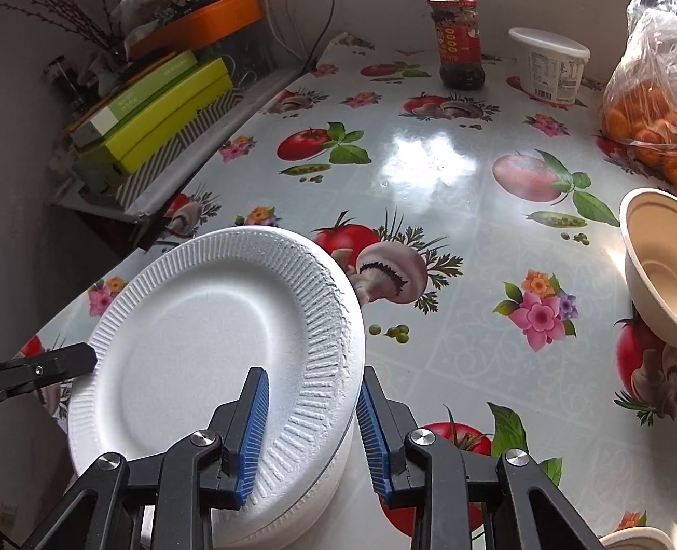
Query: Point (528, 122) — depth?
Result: Roughly 29.7 cm.
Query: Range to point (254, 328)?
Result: The camera is 14.4 cm from point (254, 328).
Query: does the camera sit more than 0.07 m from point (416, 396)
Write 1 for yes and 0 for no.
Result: 1
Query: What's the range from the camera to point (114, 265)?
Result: Maybe 97.7 cm.
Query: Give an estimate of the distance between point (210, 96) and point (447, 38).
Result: About 41.3 cm apart.
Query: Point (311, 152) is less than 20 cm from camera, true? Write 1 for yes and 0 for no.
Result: 0
